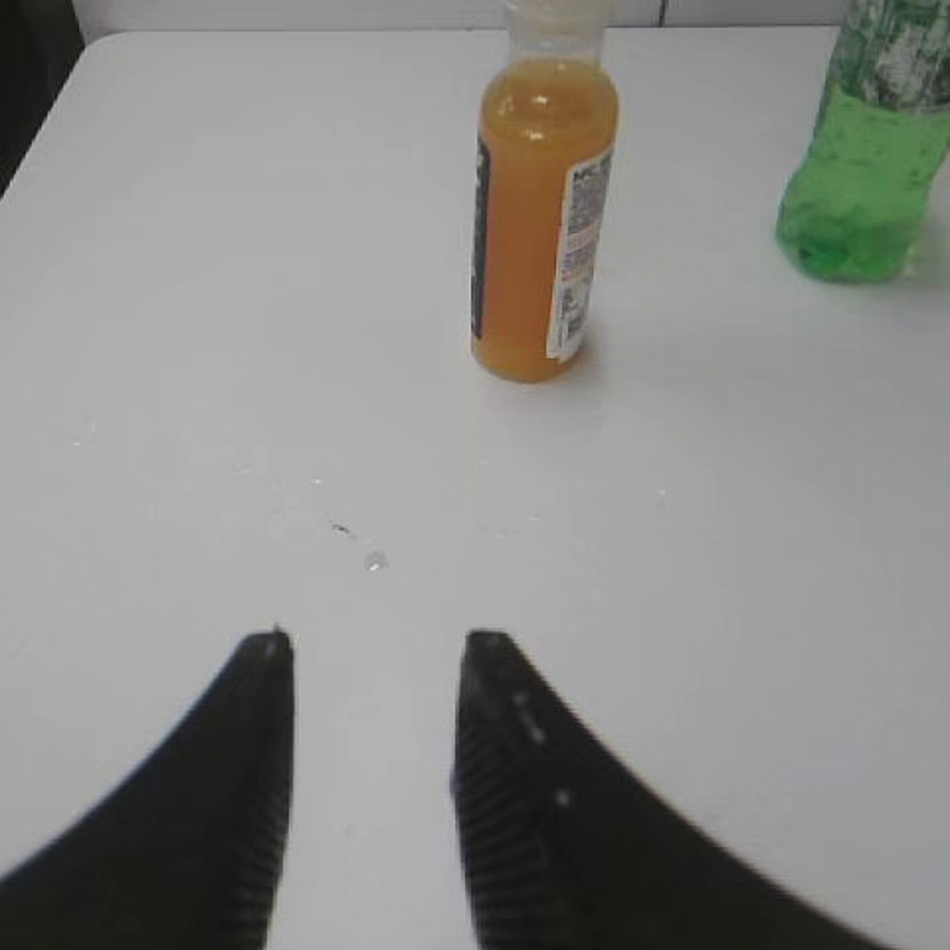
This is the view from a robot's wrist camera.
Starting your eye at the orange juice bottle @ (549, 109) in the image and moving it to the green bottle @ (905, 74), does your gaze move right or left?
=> right
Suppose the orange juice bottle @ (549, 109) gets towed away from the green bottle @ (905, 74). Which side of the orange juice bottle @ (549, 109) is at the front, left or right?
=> left
